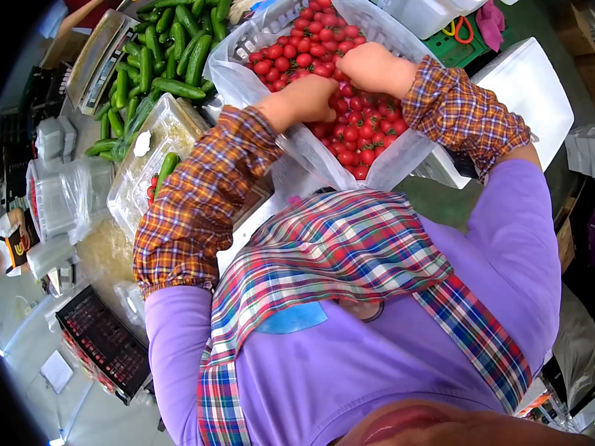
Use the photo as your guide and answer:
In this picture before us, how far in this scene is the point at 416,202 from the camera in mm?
1181

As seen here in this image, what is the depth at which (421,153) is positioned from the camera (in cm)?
28.4

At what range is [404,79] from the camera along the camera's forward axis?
8.77 inches

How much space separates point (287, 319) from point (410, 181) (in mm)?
1196

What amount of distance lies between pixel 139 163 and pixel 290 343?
0.477m

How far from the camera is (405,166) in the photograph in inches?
11.48

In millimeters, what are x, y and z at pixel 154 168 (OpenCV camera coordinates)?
(-308, -115, 407)

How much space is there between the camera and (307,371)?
14.1cm

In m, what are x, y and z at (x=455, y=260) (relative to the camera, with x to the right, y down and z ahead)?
(0.137, 0.033, 0.161)

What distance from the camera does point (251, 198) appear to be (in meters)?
0.473

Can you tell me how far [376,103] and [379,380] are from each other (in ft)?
1.320

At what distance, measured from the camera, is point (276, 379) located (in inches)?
5.37

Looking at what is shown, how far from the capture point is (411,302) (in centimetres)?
15.7

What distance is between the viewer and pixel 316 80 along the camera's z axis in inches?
10.95

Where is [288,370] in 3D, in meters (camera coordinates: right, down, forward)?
(-0.009, 0.107, 0.141)

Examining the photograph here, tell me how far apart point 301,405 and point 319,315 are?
0.074 m

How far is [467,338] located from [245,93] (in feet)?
1.303
